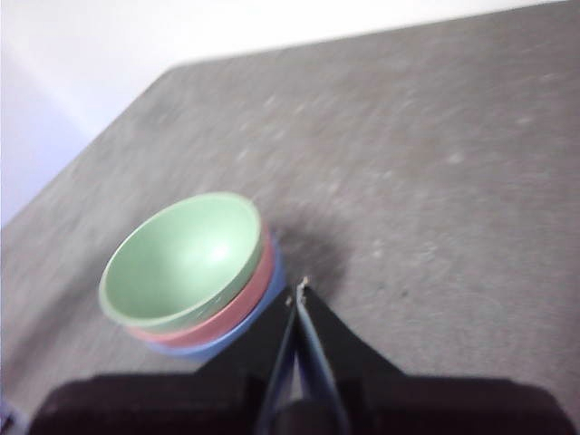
(1) With the least rotation, the arm should get the blue bowl at (x=202, y=352) off the edge of the image. Should the camera yaw left or right?
1. left
2. right
Solution: 2.
(2) Should the operator aim the camera further left or right to frame the green bowl at (x=179, y=267) in the middle?
1. left
2. right
Solution: 1.
(3) Could the gripper sweep through the whole left half of the photo and hit the green bowl at (x=179, y=267)?
1. yes
2. no
Solution: 1.
